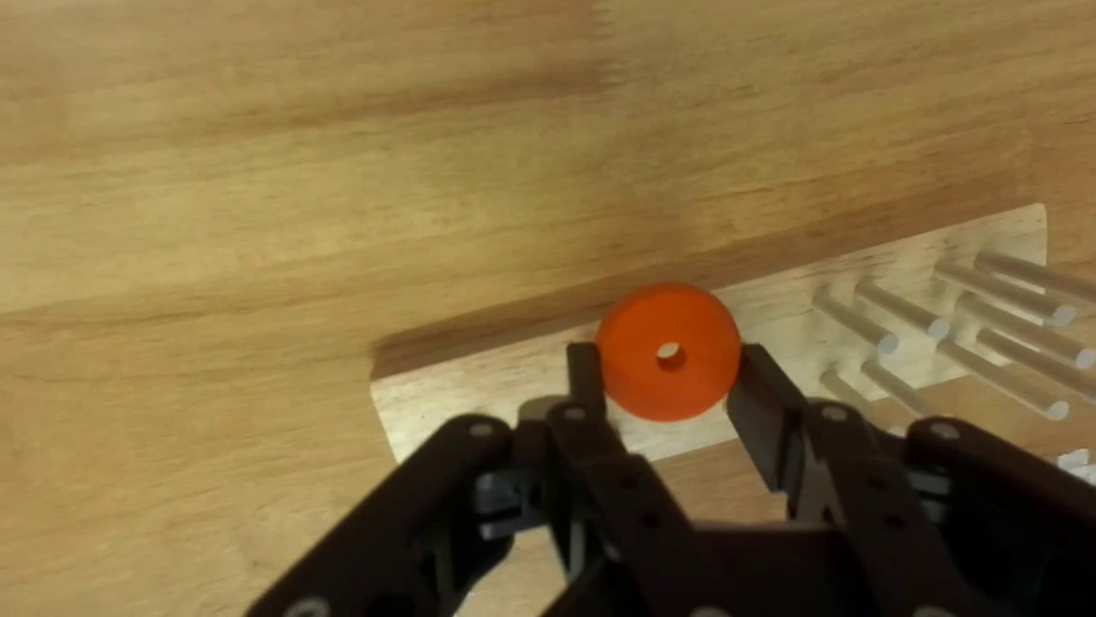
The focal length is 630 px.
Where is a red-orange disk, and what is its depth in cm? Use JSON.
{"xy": [667, 396], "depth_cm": 15.5}
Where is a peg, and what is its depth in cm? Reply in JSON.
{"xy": [856, 321], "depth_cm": 18.2}
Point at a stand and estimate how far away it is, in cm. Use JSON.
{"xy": [483, 382], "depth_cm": 19.4}
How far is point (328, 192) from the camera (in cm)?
17.8
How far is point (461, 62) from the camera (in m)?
0.171
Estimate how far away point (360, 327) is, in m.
0.192
